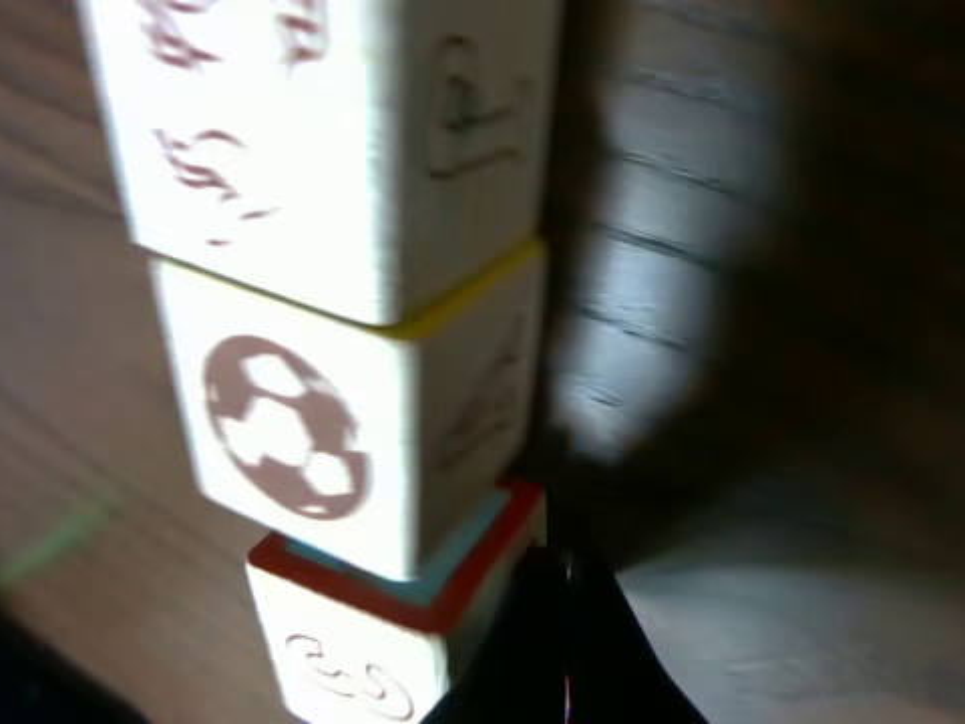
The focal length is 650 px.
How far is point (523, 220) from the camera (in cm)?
6.9
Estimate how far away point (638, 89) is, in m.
0.066
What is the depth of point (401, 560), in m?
0.066
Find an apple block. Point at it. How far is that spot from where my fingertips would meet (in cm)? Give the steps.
Where the fingertips would meet: at (551, 598), depth ≈ 9.5 cm
Apple block: at (328, 123), depth ≈ 4.7 cm
Forward = object depth − fingertip depth = 4.7 − 9.5 = -4.8 cm
Right of the fingertips ≈ -1.6 cm
Down from the fingertips ≈ -5.2 cm
Distance = √(forward² + right² + down²) = √((-4.8)² + (-1.6)² + (-5.2)²) = 7.3 cm
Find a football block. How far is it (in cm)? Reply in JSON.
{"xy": [354, 421], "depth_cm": 5.9}
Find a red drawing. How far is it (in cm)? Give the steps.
Pixel: (284, 423)
Edges: (210, 352), (360, 503)
Span in the image = √((360 − 210)² + (503 − 352)²) = 213 px
Physical span ≈ 2.1 cm
Distance from the camera = focal length × physical span / span in the image = 650 × 2.1 / 213 = 6.4 cm
